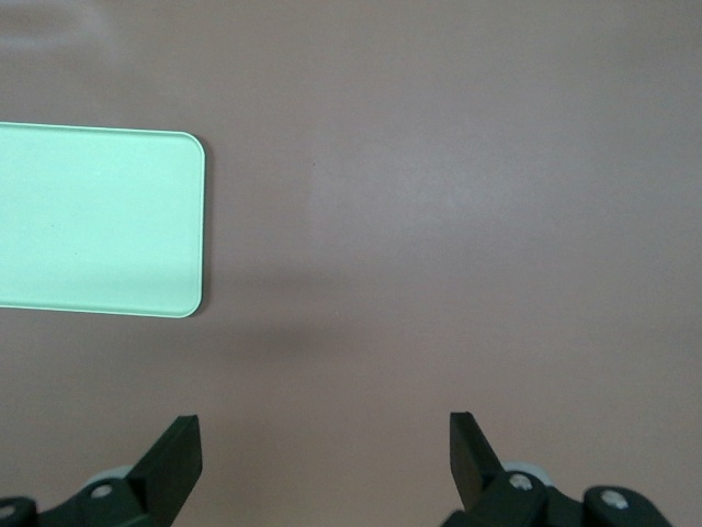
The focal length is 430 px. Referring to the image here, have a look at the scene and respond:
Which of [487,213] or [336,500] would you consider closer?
[487,213]

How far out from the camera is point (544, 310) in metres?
0.61

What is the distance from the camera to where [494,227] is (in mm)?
603

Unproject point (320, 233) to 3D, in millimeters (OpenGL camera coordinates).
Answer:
(-47, 46, -609)

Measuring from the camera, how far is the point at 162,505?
0.12m

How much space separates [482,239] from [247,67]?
409mm

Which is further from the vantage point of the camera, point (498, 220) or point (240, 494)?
point (240, 494)

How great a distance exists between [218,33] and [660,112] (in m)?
0.62

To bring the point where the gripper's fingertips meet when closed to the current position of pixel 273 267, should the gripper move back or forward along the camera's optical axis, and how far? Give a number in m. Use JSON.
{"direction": "forward", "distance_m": 0.451}

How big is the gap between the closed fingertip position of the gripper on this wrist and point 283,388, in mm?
493

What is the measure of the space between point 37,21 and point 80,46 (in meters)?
0.07

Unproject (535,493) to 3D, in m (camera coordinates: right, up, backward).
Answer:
(0.043, -0.054, -0.099)

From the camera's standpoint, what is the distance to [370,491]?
644 millimetres

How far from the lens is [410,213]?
0.60m

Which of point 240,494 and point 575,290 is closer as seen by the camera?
point 575,290

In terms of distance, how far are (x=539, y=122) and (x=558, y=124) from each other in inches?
1.09

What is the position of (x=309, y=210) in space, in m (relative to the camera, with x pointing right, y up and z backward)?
(-0.062, 0.078, -0.606)

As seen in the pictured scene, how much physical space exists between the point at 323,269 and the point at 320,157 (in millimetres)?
159

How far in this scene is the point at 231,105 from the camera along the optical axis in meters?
0.59

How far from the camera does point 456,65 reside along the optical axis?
22.93 inches

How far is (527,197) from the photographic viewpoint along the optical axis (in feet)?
1.96

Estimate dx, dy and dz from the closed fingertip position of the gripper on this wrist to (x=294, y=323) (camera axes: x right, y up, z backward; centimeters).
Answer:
(-7.6, -2.5, -45.8)

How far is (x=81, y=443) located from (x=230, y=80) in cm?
58.9

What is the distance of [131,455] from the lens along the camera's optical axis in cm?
64.7

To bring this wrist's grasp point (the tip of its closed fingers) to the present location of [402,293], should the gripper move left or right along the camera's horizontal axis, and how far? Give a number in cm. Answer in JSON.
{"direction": "right", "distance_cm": 8.1}
